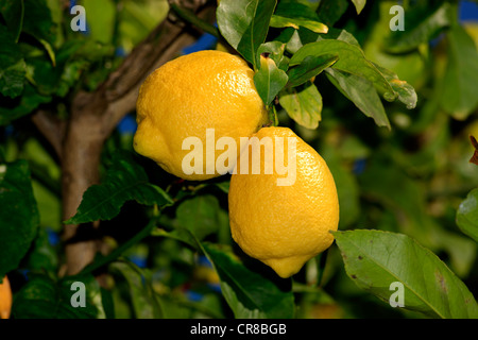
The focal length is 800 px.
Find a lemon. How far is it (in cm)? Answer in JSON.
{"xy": [284, 207], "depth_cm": 46.5}
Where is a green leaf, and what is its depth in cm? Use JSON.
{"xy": [118, 191], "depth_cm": 50.5}
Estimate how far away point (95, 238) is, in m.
0.636
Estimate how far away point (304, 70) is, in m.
0.470
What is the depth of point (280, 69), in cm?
47.6
